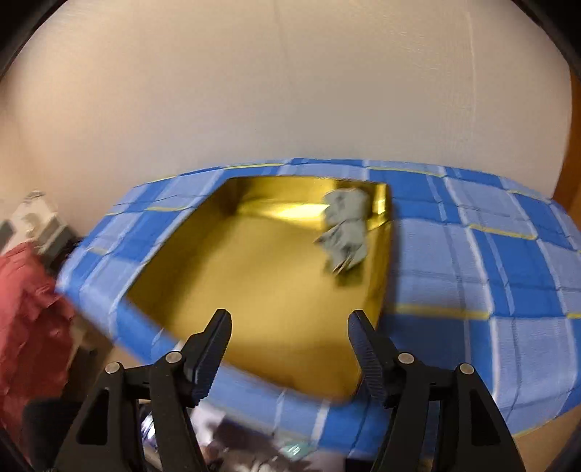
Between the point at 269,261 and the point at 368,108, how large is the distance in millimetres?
371

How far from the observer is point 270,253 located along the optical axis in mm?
322

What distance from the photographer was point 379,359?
2.69 inches

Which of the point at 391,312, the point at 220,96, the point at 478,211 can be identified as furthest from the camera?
the point at 220,96

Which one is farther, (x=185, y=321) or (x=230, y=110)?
(x=230, y=110)

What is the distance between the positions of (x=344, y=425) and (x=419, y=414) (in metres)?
0.157

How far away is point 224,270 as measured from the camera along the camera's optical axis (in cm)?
31.4

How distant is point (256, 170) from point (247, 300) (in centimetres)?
35.4

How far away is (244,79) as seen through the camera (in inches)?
15.07

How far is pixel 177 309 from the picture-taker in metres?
0.278

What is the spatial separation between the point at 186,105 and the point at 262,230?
1.437 ft

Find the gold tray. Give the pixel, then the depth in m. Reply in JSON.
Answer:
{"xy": [254, 290], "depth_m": 0.283}

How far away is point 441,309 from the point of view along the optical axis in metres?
0.203

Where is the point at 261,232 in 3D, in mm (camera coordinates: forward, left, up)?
(357, 44, 31)

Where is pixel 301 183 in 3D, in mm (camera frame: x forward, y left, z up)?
(344, -19, 110)

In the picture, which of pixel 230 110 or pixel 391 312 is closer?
pixel 391 312

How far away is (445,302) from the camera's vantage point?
0.207 metres

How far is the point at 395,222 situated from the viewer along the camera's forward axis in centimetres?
30.8
